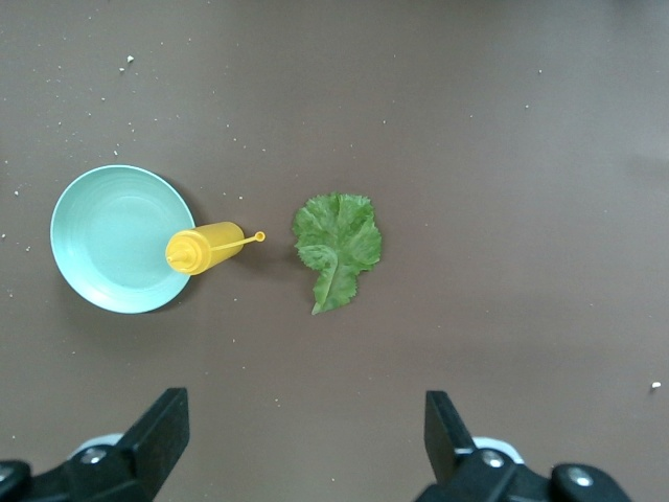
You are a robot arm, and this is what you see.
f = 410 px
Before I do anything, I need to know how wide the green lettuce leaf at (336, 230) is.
110 millimeters.
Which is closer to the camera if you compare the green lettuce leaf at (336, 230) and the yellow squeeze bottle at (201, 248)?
The yellow squeeze bottle.
